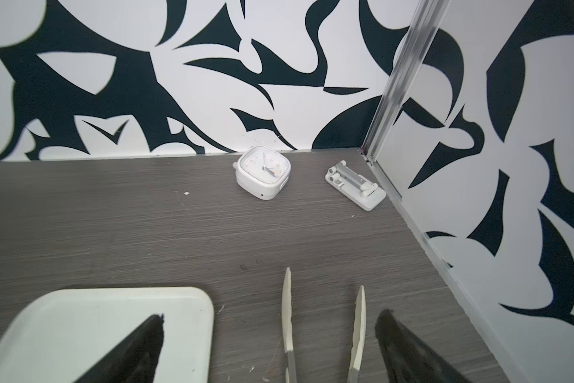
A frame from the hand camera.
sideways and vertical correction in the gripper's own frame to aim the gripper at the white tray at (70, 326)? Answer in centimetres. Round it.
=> Left 23 cm, then down 15 cm.
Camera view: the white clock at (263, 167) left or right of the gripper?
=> Left.
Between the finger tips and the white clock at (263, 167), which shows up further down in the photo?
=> The finger tips.
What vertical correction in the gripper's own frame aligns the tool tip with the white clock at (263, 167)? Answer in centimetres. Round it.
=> Down 5 cm.
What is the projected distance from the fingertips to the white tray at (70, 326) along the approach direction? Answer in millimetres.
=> 107 mm.
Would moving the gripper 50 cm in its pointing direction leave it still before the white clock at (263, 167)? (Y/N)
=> N.
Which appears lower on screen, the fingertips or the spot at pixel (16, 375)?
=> The spot at pixel (16, 375).
